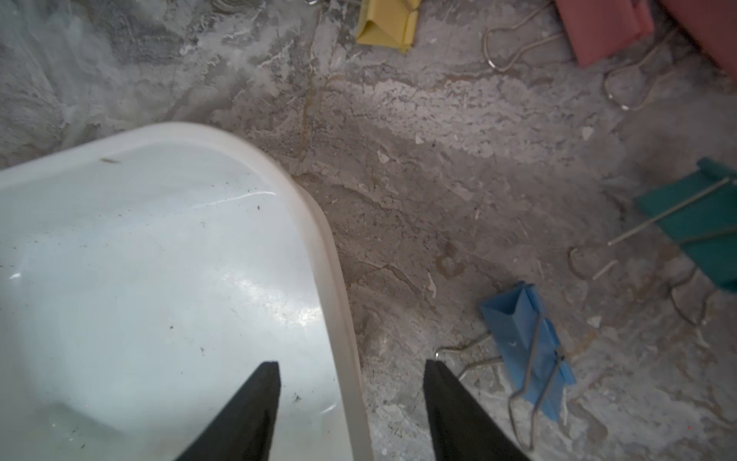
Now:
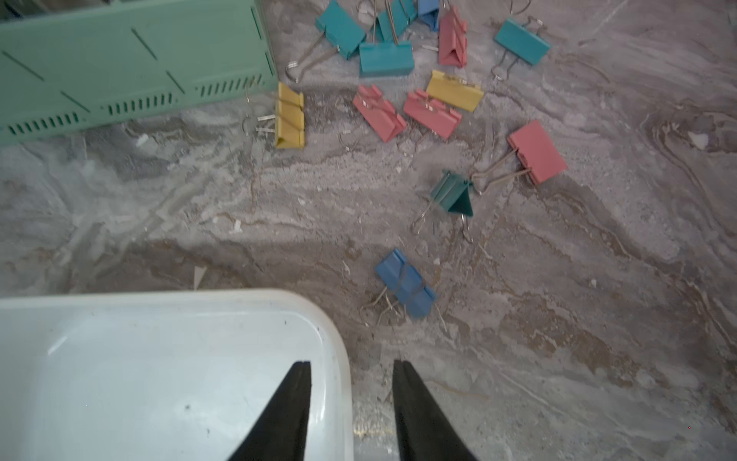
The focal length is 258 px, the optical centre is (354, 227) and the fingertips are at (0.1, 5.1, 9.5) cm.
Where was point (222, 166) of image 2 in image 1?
[262, 63]
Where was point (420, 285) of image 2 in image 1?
[552, 355]
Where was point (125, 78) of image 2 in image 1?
out of view
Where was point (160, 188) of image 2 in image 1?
[169, 85]
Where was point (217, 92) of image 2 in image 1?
out of view
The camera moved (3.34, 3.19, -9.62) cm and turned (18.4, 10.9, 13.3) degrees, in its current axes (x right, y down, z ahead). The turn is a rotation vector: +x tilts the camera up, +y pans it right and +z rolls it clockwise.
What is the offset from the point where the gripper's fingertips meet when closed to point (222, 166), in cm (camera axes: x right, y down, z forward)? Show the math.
Same point in image 1: (262, 63)
Lens distortion: small
With the camera's turn undone = (262, 63) rotated by (-18.4, -10.9, -13.3) degrees = (192, 181)
Parallax in x = 192 - 222 = -30 px
Pixels from centre = 192 - 354 = -162 px
Depth = (focal length · move right - pixels from centre · move ahead) / parallax = (258 · 3.34 - (-162) · (-9.62)) / (-30) = (861.72 - 1558.44) / (-30) = -696.72 / (-30) = 23.2 cm
Right of the camera ≈ -11.7 cm
Down from the camera ≈ -5.1 cm
From the fingertips = (right, down, depth) - fingertips = (-11.7, -5.1, 23.2) - (0.1, 5.1, 9.5) = (-11.8, -10.2, 13.7) cm
Would closing now pinch that exact spot? no
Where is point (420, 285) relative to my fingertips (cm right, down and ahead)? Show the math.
Same point in image 1: (552, 355)
Lens distortion: small
With the camera's turn undone = (552, 355) rotated by (-18.4, -10.9, -13.3) degrees = (546, 400)
Parallax in x = 546 - 420 = 126 px
Pixels from centre = 546 - 354 = 192 px
Depth = (focal length · move right - pixels from centre · move ahead) / parallax = (258 · 3.34 - 192 · (-9.62)) / 126 = (861.72 - (-1847.04)) / 126 = 2708.76 / 126 = 21.5 cm
Right of the camera ≈ 5.6 cm
Down from the camera ≈ 4.5 cm
From the fingertips = (right, down, depth) - fingertips = (5.6, 4.5, 21.5) - (0.1, 5.1, 9.5) = (5.5, -0.6, 12.0) cm
Would closing now pinch that exact spot? no
